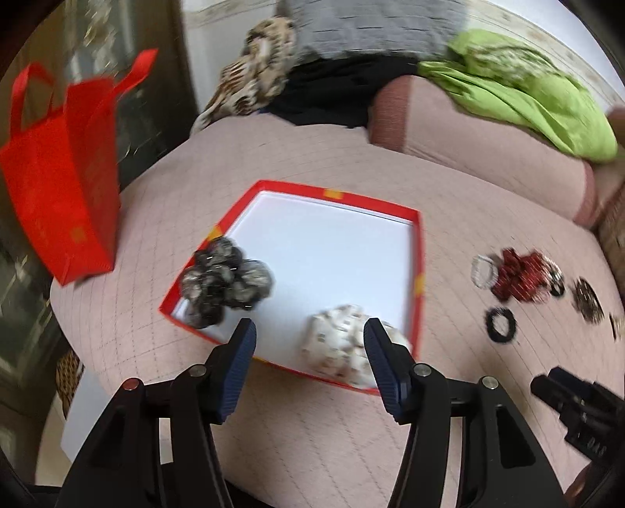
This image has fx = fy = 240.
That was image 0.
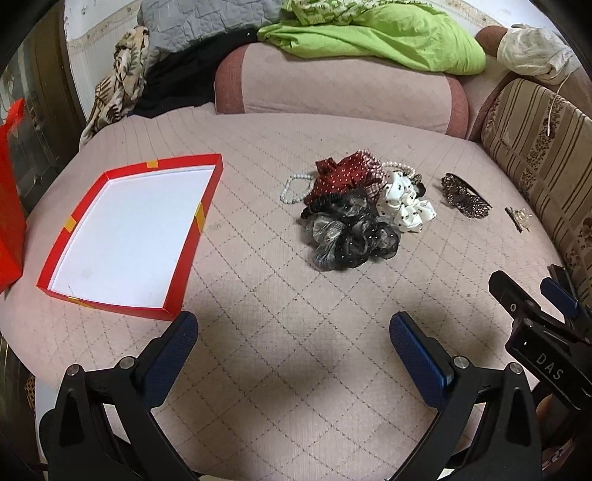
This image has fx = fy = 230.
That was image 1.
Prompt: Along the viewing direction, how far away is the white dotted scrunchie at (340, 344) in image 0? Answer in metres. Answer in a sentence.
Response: Along the camera's viewing axis, the white dotted scrunchie at (340, 344) in image 0 is 0.193 m out.

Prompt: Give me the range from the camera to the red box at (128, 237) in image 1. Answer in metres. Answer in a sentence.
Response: From where the picture was taken, the red box at (128, 237) in image 1 is about 0.244 m away.

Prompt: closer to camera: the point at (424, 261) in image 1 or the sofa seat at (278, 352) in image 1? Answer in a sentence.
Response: Out of the point at (424, 261) in image 1 and the sofa seat at (278, 352) in image 1, closest to the camera is the sofa seat at (278, 352) in image 1.

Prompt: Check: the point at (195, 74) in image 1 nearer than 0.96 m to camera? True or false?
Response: True.

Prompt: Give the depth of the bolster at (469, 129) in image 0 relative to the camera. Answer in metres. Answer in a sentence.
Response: The bolster at (469, 129) in image 0 sits 0.437 m from the camera.

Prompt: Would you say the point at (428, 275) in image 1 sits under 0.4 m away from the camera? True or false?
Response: True.

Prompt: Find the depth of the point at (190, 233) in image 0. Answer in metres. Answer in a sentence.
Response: The depth of the point at (190, 233) in image 0 is 0.340 m.

